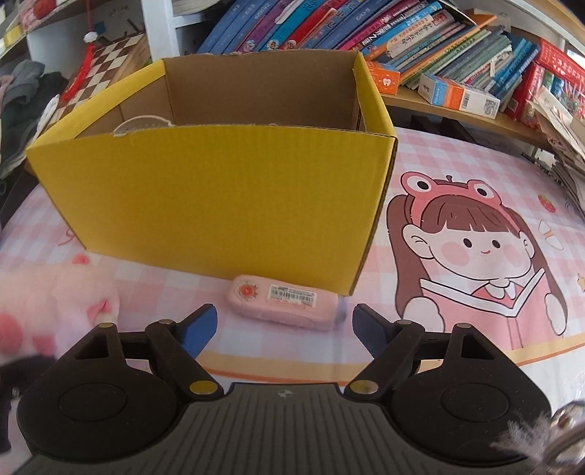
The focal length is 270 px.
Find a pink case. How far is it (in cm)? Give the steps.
Pixel: (283, 303)
Edge pixels: (228, 291), (344, 316)
Size in the image = √((344 − 228)² + (316 − 291)²) = 119 px
Real size ≈ 7.8 cm
Distance from the camera = focal length × real size / size in the image = 270 × 7.8 / 119 = 17.7 cm
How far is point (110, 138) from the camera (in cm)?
10.9
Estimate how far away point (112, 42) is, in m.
0.337
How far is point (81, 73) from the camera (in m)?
0.303
